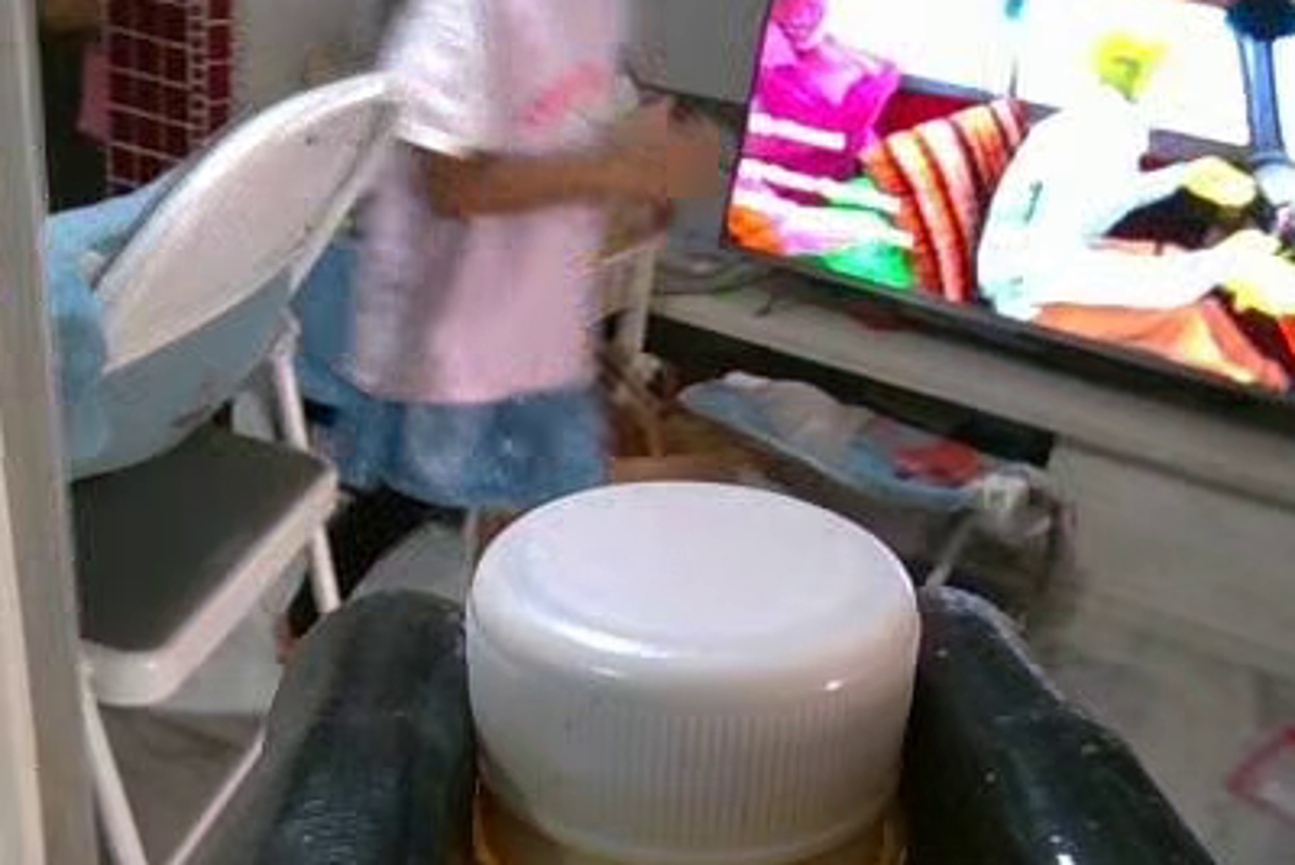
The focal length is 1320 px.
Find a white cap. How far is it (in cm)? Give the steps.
Pixel: (687, 646)
Edge pixels: (477, 711), (908, 711)
Size in the image = 908 − 477 = 431 px
Real size ≈ 2.6 cm
Distance from the camera = focal length × real size ÷ size in the image = 1320 × 2.6 ÷ 431 = 8.0 cm
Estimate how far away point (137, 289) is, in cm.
75.4
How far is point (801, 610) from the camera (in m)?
0.08
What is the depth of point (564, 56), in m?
1.22
